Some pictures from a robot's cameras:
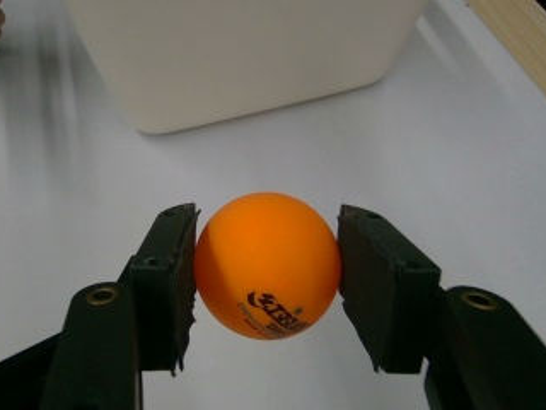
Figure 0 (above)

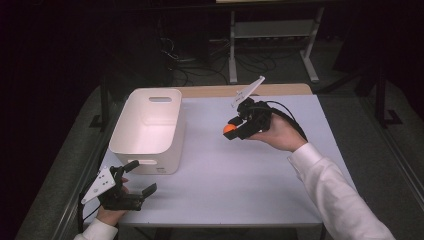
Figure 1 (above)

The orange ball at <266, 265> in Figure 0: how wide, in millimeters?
36

